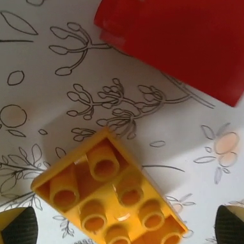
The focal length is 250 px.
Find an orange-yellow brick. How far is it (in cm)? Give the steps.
Location: (109, 206)
Opposite edges: (82, 230), (148, 179)
Size in pixels = √((148 - 82)² + (230 - 179)²) = 83 px
True size ≈ 2.9 cm
Depth = focal length · true size / size in pixels = 250 · 2.9 / 83 = 8.7 cm
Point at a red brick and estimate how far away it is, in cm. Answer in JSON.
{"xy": [202, 30], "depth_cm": 6.0}
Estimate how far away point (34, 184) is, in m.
0.081
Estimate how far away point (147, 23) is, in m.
0.056
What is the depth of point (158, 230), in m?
0.102
